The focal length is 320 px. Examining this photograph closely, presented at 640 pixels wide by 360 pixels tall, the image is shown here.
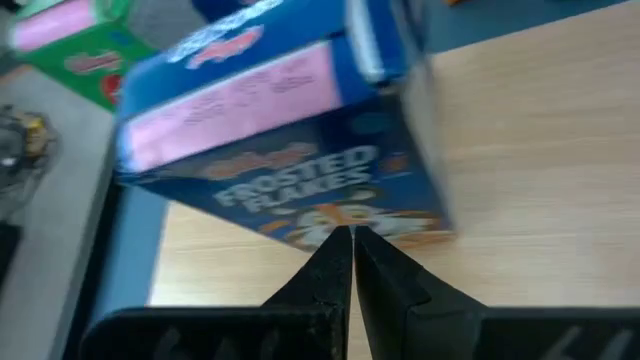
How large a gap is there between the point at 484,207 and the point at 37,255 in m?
2.475

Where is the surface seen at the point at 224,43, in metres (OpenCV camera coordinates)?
(-0.023, -0.033, 0.075)

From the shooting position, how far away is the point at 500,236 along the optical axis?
0.500 ft

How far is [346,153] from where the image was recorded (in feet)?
0.257

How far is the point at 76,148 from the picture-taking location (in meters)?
2.109

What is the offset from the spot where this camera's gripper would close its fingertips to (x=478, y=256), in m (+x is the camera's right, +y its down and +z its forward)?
(0.064, 0.016, 0.044)

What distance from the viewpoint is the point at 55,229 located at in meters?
1.888

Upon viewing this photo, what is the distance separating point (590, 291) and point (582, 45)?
0.395 ft

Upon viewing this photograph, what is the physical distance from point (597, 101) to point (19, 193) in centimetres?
300.5

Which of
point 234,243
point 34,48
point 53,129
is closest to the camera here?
point 34,48

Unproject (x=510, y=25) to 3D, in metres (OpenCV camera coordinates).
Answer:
(0.133, -0.111, 0.227)

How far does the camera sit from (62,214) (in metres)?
1.914

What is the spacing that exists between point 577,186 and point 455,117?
0.215 feet

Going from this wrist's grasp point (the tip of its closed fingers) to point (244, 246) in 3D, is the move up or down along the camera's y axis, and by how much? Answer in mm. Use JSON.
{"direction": "down", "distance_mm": 22}

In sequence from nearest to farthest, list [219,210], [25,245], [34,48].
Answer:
1. [219,210]
2. [34,48]
3. [25,245]

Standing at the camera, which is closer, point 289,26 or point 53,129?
point 289,26

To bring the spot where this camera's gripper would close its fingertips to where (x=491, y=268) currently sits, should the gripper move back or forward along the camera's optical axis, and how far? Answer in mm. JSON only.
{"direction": "forward", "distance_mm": 40}

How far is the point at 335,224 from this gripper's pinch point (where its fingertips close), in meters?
0.016

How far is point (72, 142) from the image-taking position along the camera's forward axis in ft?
7.075

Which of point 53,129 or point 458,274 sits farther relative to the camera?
point 53,129

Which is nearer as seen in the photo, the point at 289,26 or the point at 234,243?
the point at 289,26

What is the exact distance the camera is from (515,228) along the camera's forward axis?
0.496ft

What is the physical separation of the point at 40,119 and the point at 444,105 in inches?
125.68

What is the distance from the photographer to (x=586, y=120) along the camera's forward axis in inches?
6.03

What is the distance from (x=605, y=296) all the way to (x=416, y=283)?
117 mm

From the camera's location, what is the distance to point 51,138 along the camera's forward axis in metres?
2.290

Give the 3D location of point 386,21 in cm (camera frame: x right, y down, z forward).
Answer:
(1.3, -3.2, 6.4)
